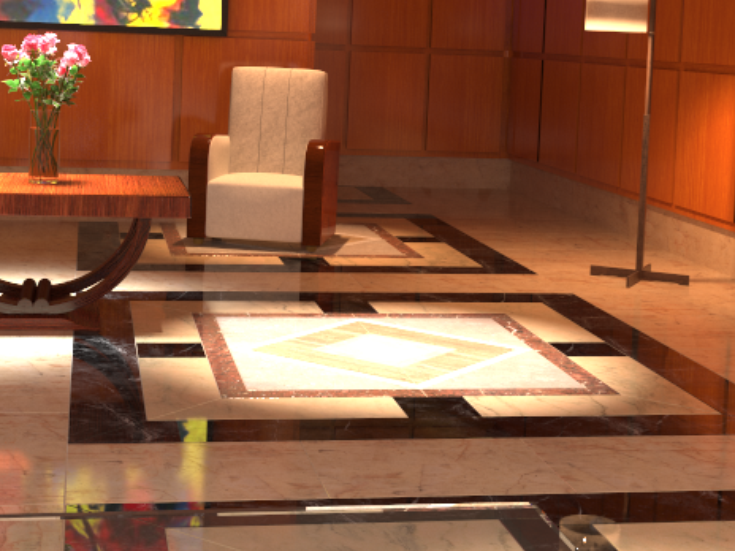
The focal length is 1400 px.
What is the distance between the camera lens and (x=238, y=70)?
7897 millimetres

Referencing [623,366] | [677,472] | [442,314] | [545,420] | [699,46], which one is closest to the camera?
[677,472]

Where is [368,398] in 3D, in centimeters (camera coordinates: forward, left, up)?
(462, 0, -39)

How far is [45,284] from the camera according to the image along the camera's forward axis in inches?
225

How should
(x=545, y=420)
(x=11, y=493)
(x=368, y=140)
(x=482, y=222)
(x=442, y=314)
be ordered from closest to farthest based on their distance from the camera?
(x=11, y=493), (x=545, y=420), (x=442, y=314), (x=482, y=222), (x=368, y=140)

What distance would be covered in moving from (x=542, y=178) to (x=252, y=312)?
484 cm

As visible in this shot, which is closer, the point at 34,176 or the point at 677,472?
the point at 677,472

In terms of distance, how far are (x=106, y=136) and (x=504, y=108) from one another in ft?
12.5

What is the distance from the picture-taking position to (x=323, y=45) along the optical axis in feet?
34.8

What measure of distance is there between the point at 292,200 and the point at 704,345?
261cm

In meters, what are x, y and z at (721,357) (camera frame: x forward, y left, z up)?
(5.46, -1.35, -0.31)

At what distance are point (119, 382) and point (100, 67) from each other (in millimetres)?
3888

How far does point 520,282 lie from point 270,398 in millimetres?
2577

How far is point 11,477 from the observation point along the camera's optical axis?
12.1 ft

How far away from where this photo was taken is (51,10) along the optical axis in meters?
7.99

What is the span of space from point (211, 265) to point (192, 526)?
580cm

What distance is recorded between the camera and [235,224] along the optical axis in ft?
24.7

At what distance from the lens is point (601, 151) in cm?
900

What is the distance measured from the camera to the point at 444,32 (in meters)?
10.7

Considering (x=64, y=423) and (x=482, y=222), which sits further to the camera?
(x=482, y=222)

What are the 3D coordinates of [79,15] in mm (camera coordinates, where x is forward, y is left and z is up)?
(8018, 1671, 1507)

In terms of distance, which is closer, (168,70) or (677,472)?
(677,472)

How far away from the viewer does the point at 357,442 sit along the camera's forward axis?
4.13 m
